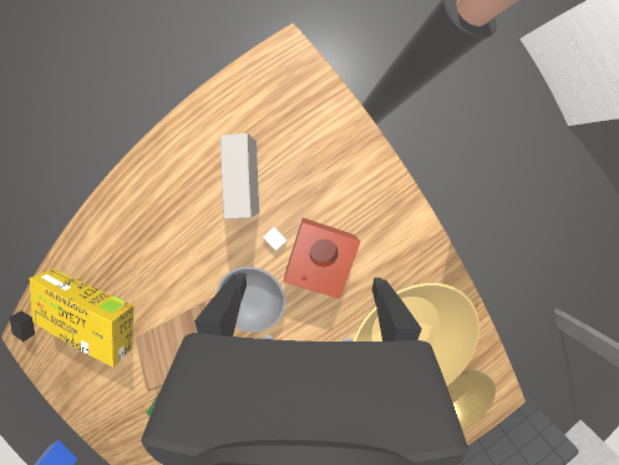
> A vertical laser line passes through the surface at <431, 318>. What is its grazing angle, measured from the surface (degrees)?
about 89 degrees
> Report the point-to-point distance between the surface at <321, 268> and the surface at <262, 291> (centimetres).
about 9.4 cm
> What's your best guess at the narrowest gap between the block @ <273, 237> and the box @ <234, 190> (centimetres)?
about 2.4 cm
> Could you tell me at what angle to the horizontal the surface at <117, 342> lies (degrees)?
about 88 degrees
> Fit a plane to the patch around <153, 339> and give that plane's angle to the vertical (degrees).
about 52 degrees
